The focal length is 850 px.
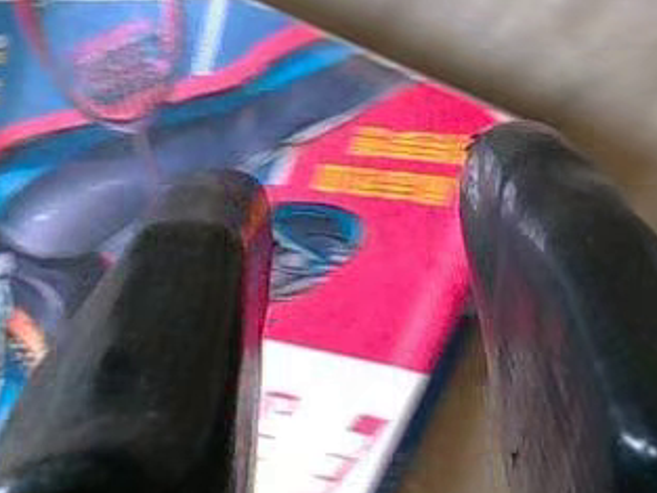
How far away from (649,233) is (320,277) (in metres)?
0.11

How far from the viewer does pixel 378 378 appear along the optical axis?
0.568ft

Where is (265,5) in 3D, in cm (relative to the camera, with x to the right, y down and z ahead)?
(-1.4, -5.4, 18.9)

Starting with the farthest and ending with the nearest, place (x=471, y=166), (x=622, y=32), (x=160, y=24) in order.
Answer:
(x=160, y=24)
(x=622, y=32)
(x=471, y=166)

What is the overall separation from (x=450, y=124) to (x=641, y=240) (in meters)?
0.10

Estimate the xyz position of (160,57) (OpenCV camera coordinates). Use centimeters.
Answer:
(-3.9, -4.4, 19.6)

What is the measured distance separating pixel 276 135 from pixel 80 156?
0.06 m

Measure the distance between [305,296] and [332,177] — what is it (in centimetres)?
2.6

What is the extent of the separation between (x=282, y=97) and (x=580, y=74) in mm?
63

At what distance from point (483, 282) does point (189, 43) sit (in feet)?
0.34

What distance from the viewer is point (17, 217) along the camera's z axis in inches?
8.74

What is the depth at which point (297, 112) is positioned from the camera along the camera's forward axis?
18.1cm

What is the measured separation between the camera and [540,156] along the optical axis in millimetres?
97

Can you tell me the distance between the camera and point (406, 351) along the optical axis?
0.17 meters

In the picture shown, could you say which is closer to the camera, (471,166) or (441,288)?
(471,166)

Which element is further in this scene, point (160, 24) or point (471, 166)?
point (160, 24)

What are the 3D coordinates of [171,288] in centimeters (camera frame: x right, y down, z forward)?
(-1.2, 0.3, 6.6)

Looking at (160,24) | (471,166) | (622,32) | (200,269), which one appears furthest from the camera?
(160,24)

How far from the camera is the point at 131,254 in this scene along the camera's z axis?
0.237 feet

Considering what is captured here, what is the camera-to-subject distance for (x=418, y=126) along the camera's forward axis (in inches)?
6.67

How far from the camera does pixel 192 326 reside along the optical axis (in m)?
0.06

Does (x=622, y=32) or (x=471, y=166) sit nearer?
(x=471, y=166)

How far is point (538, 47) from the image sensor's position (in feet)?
0.53
